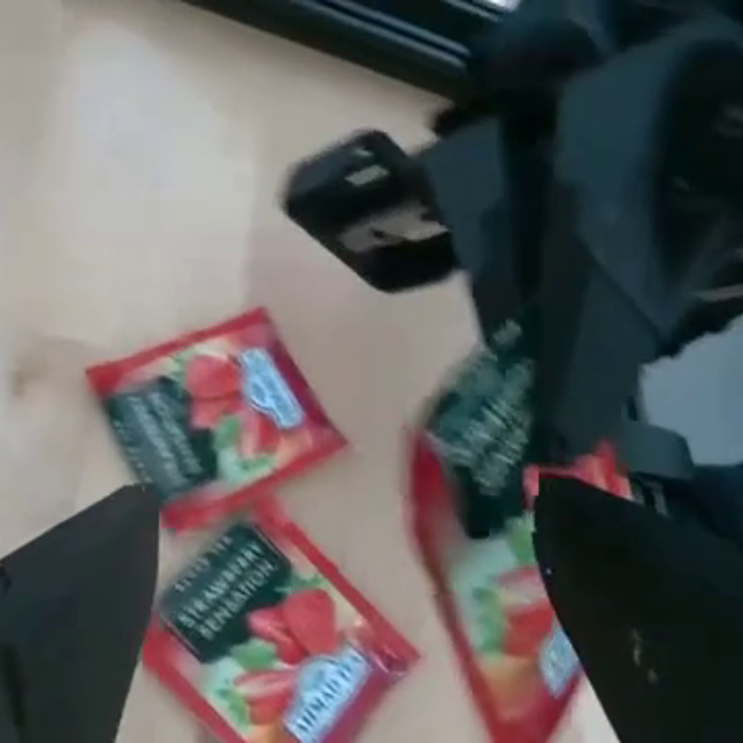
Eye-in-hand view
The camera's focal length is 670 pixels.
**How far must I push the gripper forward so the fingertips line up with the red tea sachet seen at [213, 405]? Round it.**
approx. 12 centimeters

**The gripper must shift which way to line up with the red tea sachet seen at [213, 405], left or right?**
left

